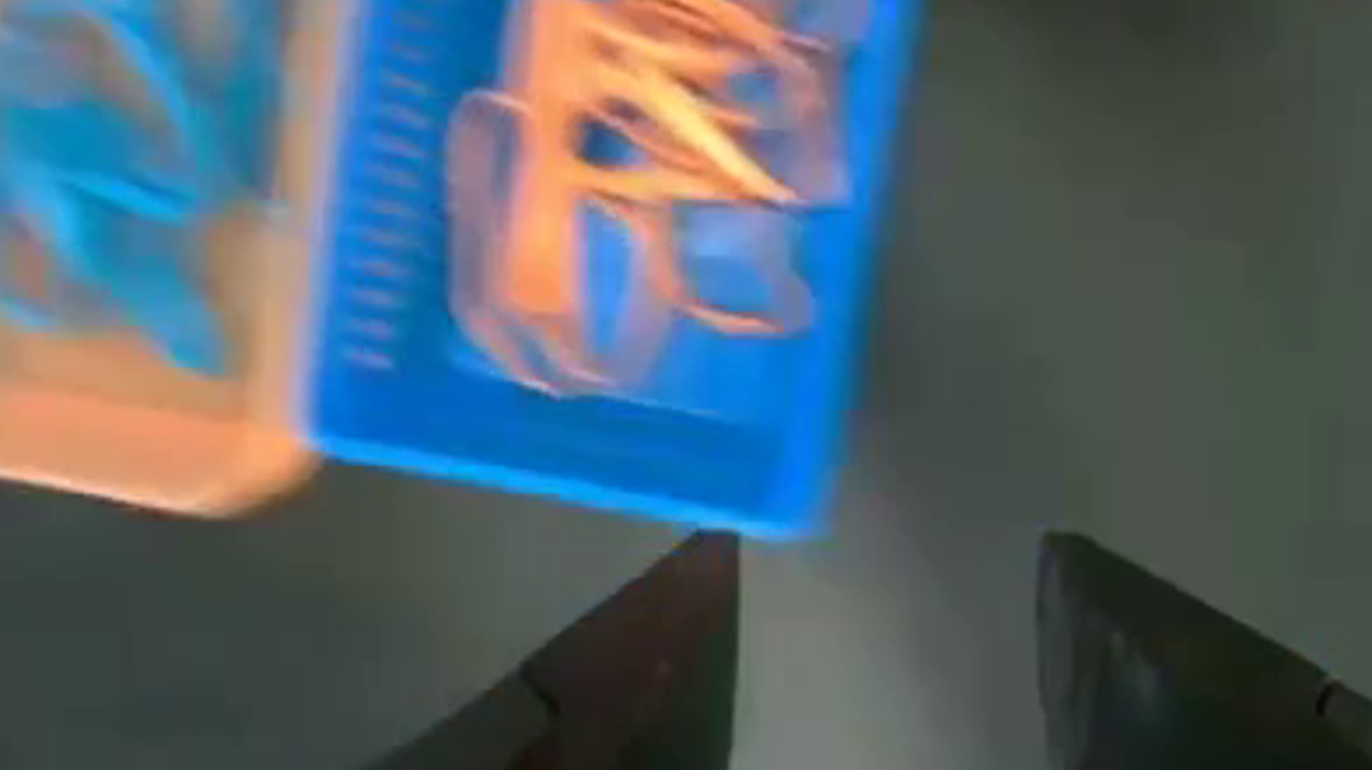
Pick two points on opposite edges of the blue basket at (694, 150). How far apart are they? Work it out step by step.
Actual span ≈ 11.7 cm
Edge pixels: (348, 93), (883, 182)
Span in the image = √((883 − 348)² + (182 − 93)²) = 542 px
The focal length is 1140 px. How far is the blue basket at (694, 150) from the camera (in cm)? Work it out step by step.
Distance = focal length × actual span / span in the image = 1140 × 11.7 / 542 = 24.6 cm
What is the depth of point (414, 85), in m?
0.26
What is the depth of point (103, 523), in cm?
31.0
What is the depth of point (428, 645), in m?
0.31
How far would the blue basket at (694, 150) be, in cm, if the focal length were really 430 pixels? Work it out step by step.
Distance = focal length × actual span / span in the image = 430 × 11.7 / 542 = 9.3 cm
